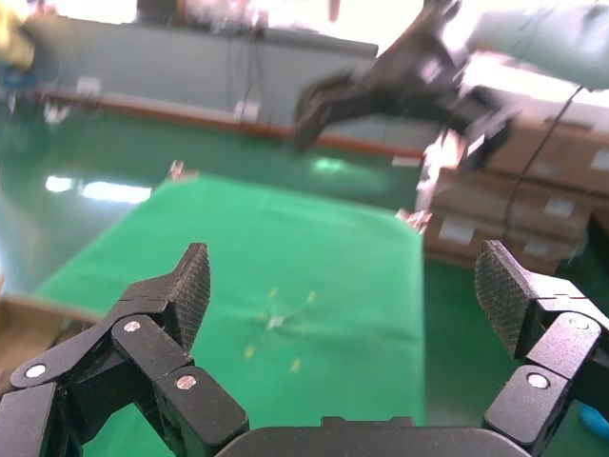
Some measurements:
Could you estimate how far the surface at x=199, y=403 is from the camera? Measure in cm.
Approximately 8.0cm.
Is the surface at x=204, y=100 farther from the camera than the surface at x=177, y=219?
Yes.
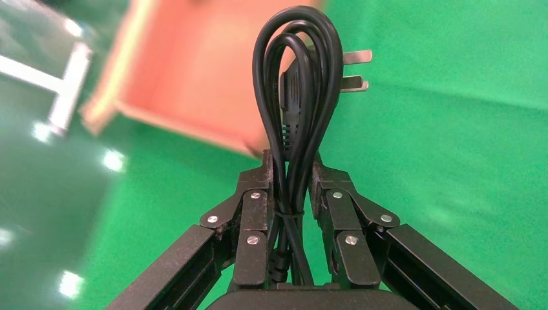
Could you estimate how far the surface at x=115, y=267 is from the camera? Measure in cm.
Approximately 33.9cm.
Is the surface at x=274, y=162 farther from the camera than the surface at x=454, y=168?
No.
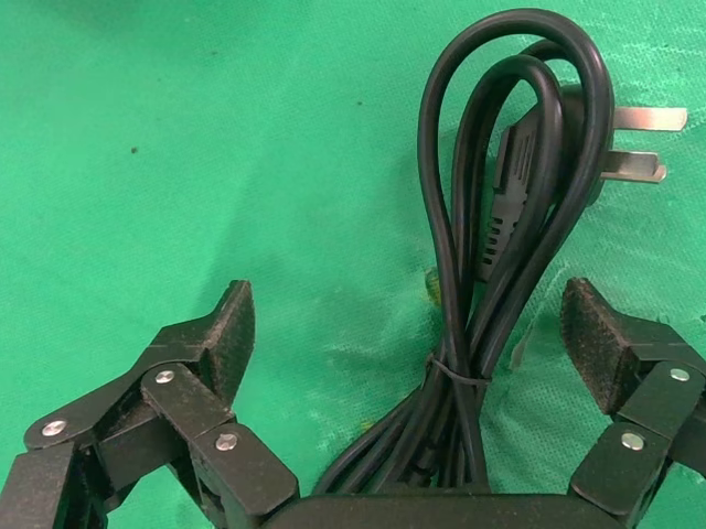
Could you estimate how far the surface at x=363, y=295 is from the camera? Measure in cm.
Approximately 16.6cm.
Is the surface at x=644, y=428 farther from the camera than the surface at x=500, y=76?
No.
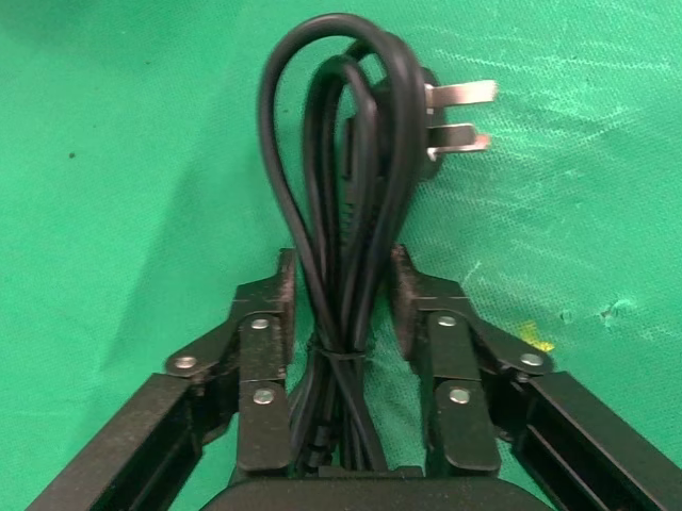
Could you estimate how far the surface at x=99, y=23 is from the camera? Measure in cm.
Approximately 17.7cm.
